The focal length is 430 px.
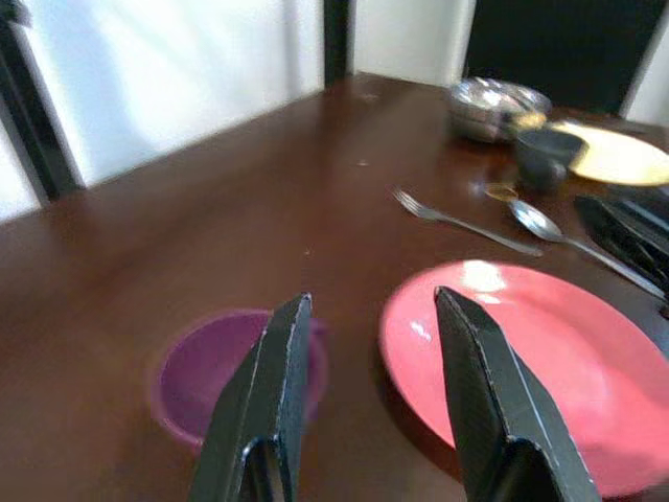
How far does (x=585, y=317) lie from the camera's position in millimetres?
349

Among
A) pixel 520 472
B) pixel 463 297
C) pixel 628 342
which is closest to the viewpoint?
pixel 520 472

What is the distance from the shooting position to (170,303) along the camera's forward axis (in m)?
0.379

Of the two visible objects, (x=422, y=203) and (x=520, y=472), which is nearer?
(x=520, y=472)

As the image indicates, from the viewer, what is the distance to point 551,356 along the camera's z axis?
327mm

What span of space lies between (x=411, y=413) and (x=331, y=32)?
1109mm

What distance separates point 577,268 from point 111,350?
1.411 feet

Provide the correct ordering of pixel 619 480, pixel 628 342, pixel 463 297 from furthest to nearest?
pixel 628 342
pixel 619 480
pixel 463 297

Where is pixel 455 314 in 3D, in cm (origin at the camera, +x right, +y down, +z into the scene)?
(2.5, 1.5, 9.5)

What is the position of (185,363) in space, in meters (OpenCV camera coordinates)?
(-0.098, 0.072, 0.266)

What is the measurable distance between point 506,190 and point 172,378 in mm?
449

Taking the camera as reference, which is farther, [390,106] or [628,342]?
[390,106]

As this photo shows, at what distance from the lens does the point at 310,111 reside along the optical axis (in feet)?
2.668

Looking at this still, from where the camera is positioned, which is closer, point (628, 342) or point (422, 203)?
point (628, 342)

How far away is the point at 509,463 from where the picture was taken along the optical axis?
6.8cm

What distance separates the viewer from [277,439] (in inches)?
2.60

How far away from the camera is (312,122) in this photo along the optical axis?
769 mm

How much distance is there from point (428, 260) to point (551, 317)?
0.397 feet

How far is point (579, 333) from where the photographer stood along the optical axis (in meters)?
0.340

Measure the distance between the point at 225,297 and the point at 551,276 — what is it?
29.3cm

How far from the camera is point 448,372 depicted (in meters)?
0.094

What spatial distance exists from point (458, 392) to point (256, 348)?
0.139 ft

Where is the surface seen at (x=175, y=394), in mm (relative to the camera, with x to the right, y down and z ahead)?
(-98, 87, 251)
